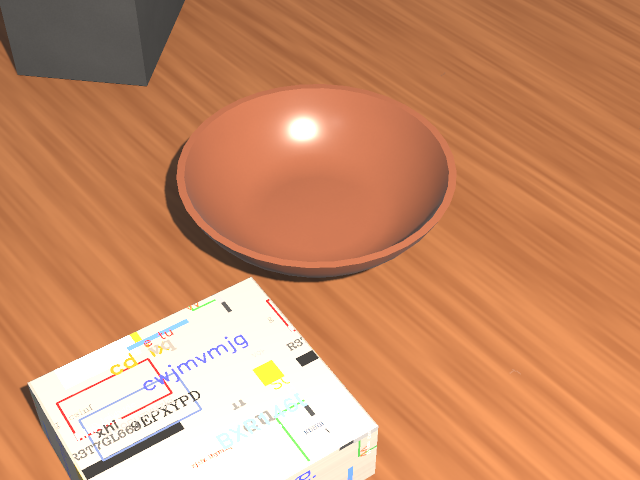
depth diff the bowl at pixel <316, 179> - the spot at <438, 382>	2.8 inches.
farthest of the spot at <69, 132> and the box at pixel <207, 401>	The spot at <69, 132>.
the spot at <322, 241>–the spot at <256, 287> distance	2.3 inches.
